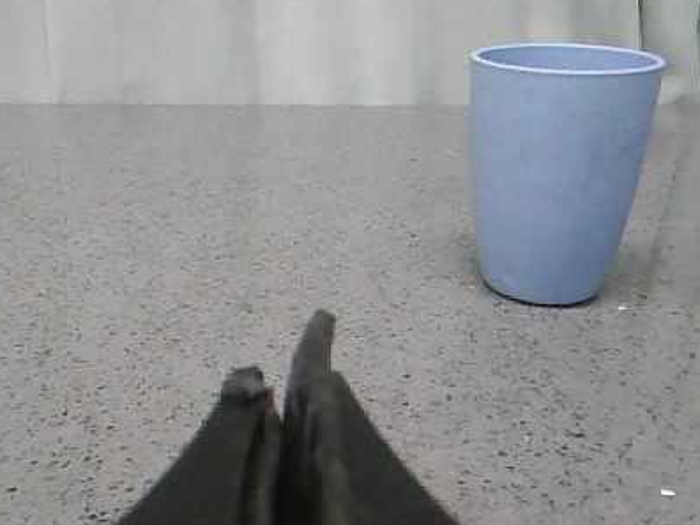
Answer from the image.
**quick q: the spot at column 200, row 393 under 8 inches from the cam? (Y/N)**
N

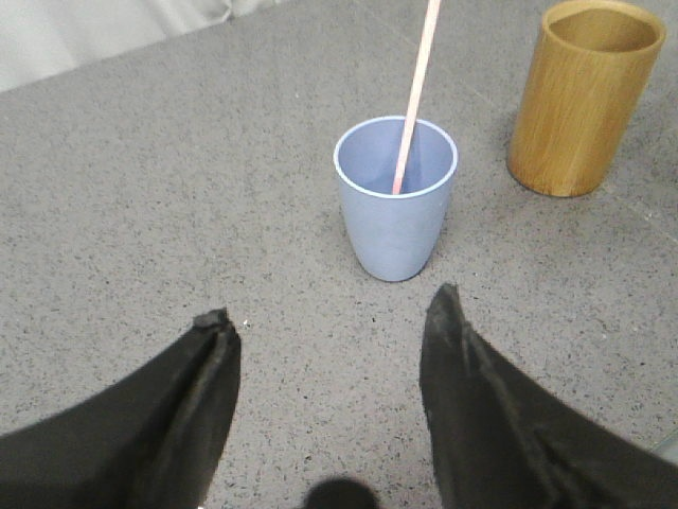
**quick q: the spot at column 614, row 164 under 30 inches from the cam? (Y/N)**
Y

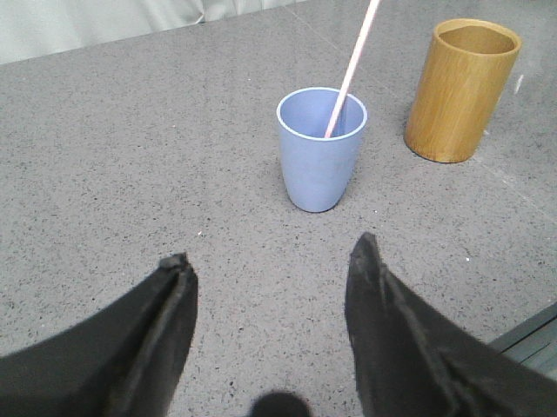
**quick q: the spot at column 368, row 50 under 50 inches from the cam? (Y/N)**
Y

